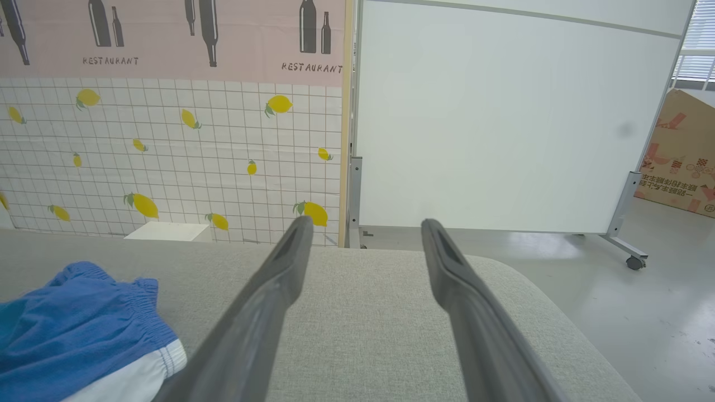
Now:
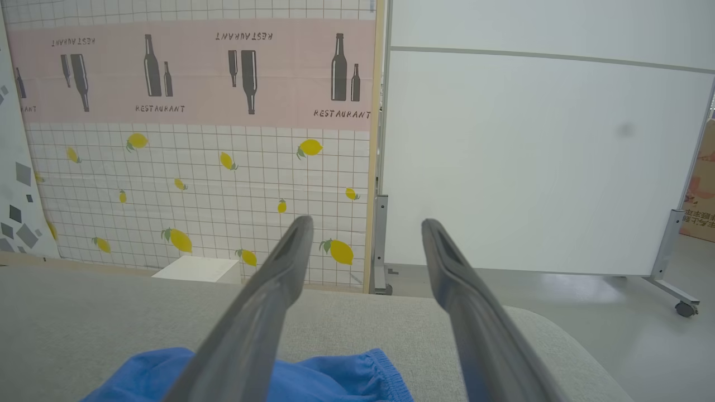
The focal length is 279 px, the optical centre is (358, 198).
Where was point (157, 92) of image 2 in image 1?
[106, 42]
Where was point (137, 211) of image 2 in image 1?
[94, 175]
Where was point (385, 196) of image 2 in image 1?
[359, 158]
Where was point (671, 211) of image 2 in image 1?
[629, 173]
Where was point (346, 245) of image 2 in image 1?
[320, 207]
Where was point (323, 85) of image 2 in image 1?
[291, 35]
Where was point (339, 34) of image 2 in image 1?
out of view
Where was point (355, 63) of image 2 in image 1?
[325, 11]
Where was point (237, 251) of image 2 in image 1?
[206, 215]
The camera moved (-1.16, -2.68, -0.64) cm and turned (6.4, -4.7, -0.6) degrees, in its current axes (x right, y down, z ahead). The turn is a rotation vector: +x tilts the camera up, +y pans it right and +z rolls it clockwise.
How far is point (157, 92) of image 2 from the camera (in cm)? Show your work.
In image 1: (106, 42)
Lens distortion: too large to triangulate
Depth by eye ~ 85.5 cm
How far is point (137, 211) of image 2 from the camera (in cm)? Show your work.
In image 1: (94, 175)
Lens distortion: too large to triangulate
Depth by eye ~ 96.9 cm
